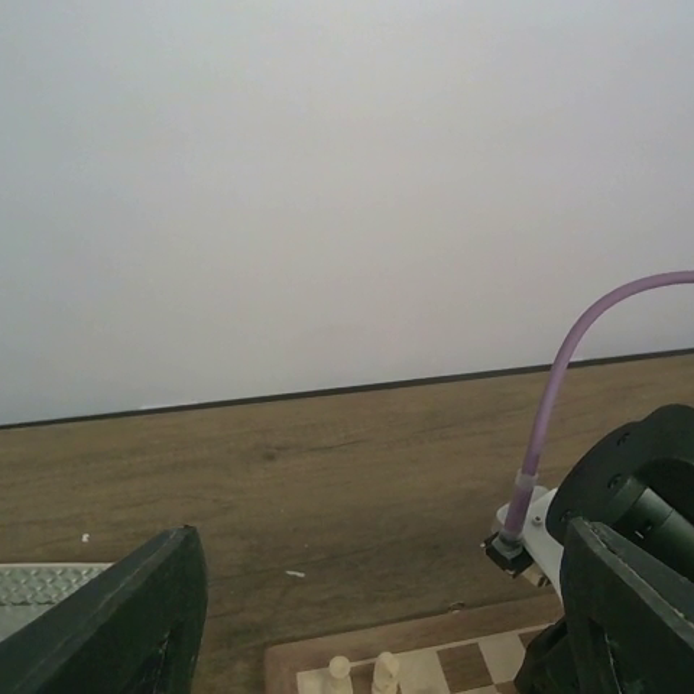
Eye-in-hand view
What's the lateral misalignment of the board at column 467, row 651 relative to the jaws, in m?
0.058 m to the right.
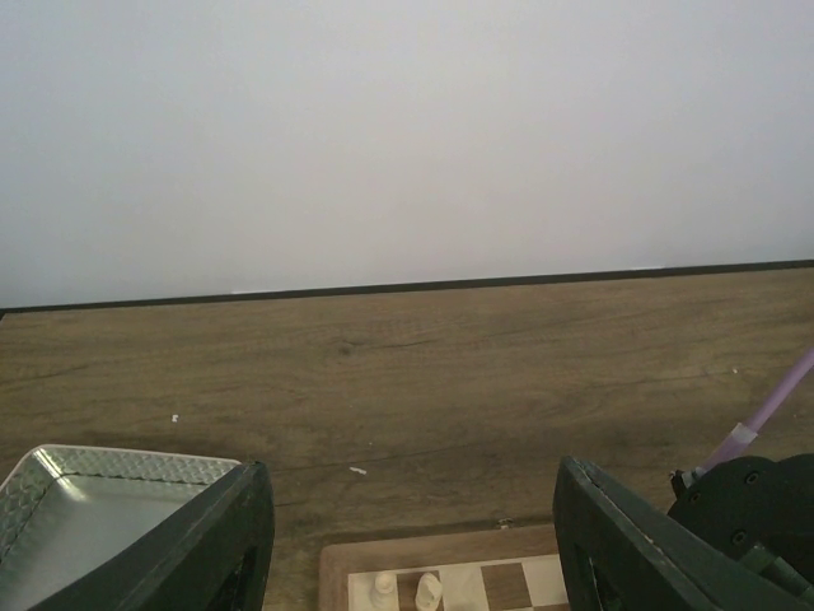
What's the lateral misalignment of the shallow metal tray at column 78, row 503 relative to the jaws, in m?
0.276 m to the left.
